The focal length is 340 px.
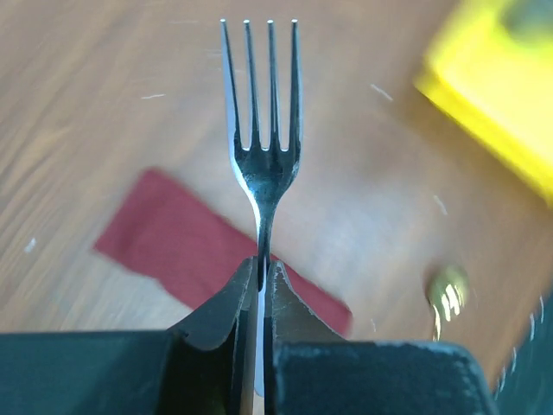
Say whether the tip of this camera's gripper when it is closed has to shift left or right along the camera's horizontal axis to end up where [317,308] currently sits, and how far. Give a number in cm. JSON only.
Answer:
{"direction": "right", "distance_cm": 4.3}

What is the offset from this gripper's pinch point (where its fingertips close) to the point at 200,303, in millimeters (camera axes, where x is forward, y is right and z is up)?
(187, -73, -68)

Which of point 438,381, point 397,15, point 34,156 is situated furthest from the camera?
point 397,15

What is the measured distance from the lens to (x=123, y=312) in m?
0.330

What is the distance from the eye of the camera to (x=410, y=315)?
0.367 metres

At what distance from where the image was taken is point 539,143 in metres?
0.319

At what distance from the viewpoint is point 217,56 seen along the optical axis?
0.351m

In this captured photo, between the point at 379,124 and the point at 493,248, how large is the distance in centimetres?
19.4

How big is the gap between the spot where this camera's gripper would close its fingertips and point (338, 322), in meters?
0.215

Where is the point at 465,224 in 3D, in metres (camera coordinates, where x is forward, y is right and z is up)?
(0.379, 0.207, -0.016)

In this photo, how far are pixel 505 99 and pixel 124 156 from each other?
43.0cm

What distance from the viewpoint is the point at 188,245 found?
0.339 meters

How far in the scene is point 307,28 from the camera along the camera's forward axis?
36.4cm

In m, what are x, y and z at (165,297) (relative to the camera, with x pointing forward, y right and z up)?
(0.335, -0.117, -0.087)

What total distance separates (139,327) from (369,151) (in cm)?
29.9

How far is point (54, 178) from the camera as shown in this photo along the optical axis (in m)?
0.326

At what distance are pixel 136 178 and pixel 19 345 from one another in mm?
331

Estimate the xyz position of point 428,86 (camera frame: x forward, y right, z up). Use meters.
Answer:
(0.359, 0.157, 0.132)

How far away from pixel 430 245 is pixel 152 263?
0.297 m

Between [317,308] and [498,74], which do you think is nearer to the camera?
[317,308]

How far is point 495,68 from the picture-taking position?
39.2cm

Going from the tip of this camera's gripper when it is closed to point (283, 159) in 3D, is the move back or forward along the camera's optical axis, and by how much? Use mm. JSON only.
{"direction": "back", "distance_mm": 19}

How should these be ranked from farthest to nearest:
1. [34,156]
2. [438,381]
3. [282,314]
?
[34,156] > [282,314] > [438,381]

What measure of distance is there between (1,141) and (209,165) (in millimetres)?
199

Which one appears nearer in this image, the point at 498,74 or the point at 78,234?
the point at 78,234

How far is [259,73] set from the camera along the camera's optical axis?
1.166 ft

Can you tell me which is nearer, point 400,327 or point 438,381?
point 438,381
